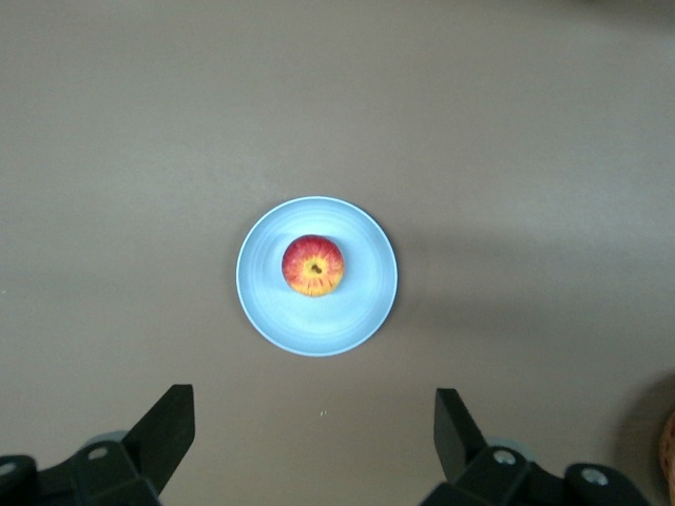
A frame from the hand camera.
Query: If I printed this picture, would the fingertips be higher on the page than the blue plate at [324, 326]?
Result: no
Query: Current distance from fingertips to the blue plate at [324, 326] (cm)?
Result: about 36.8 centimeters
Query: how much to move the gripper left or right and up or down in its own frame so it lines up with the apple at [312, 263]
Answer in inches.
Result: 0.9 inches to the left, then 1.2 inches up
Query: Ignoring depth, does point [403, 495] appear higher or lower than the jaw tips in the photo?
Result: lower
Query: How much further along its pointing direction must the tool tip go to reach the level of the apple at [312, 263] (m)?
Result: about 0.304 meters
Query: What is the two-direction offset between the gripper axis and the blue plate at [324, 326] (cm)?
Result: 1.2 centimeters to the left, then 5.9 centimeters down
